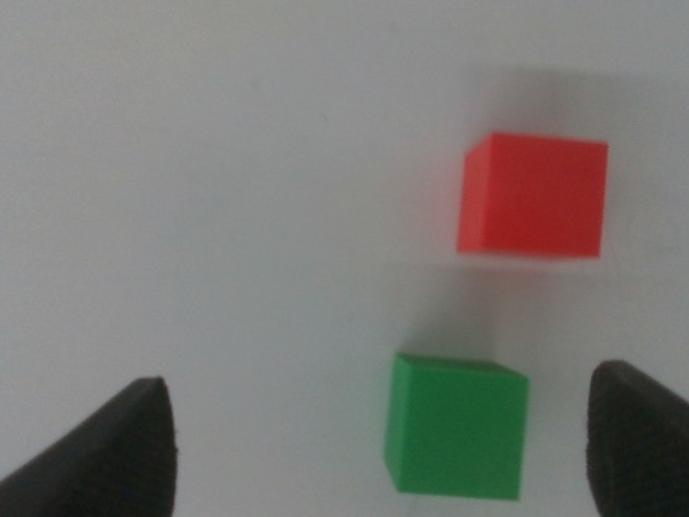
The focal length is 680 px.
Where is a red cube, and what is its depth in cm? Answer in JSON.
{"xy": [532, 194], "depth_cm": 28.2}
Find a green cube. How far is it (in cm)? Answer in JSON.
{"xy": [457, 425], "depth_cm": 27.1}
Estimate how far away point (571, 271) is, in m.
0.33
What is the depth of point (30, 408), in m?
0.31
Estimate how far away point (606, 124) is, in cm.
34.1
